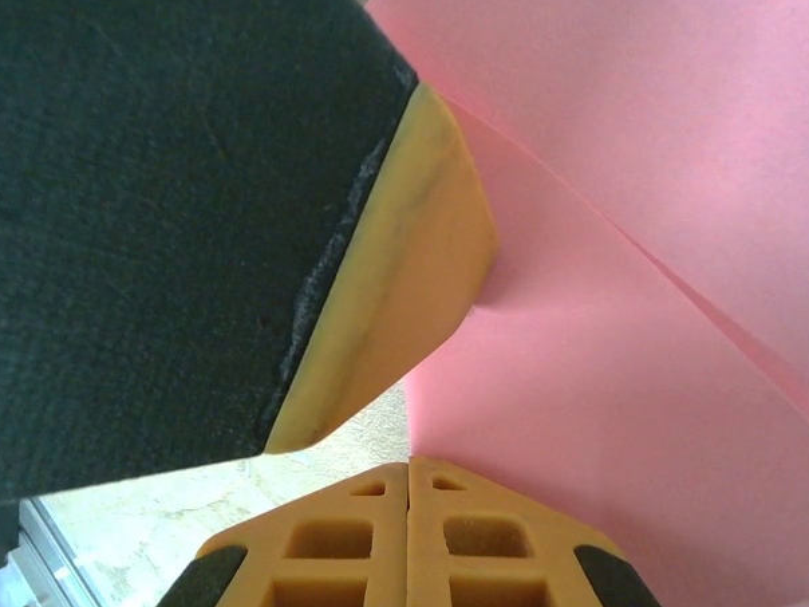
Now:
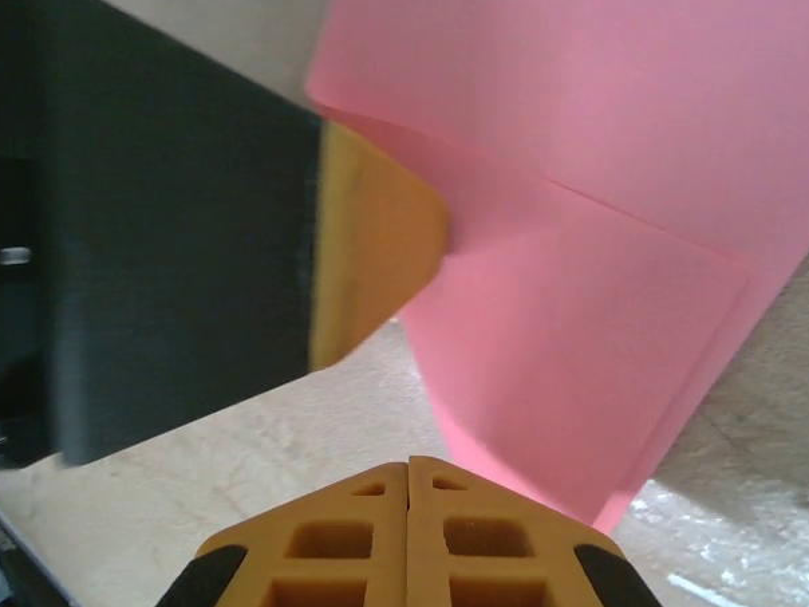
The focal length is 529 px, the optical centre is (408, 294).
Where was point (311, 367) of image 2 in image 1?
moved
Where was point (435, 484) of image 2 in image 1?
on the gripper
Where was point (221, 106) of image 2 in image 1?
moved
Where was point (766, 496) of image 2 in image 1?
out of view
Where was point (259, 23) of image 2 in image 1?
out of view
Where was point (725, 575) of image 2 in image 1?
out of view
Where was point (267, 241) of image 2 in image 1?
moved
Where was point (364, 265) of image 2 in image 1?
moved
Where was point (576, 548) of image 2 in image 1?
on the gripper
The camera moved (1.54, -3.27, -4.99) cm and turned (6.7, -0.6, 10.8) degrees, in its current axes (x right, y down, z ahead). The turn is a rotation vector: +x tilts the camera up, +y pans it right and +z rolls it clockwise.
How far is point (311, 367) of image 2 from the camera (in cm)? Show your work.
Match in image 1: it moved, so can't triangulate
Depth by eye ≈ 7.8 cm
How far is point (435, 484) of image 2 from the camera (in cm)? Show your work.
Match in image 1: it moves with the camera, so can't triangulate
Depth by eye ≈ 8.2 cm
